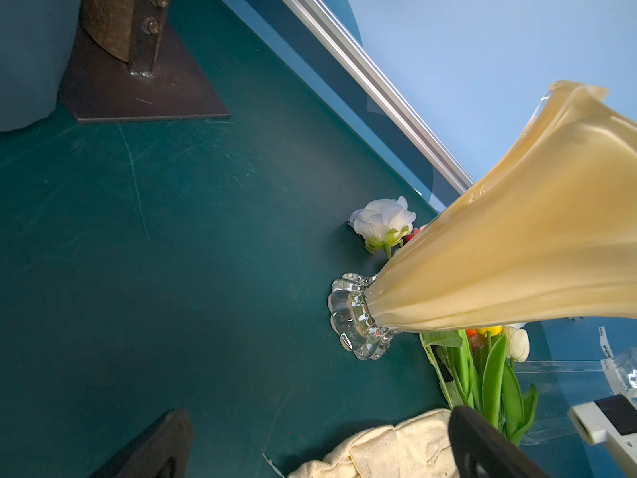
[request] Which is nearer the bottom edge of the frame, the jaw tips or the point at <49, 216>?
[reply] the jaw tips
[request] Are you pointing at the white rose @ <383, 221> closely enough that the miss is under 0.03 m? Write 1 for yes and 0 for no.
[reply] 0
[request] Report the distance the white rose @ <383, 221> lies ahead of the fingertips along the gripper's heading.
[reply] about 224 mm
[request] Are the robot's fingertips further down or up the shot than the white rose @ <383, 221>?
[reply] down
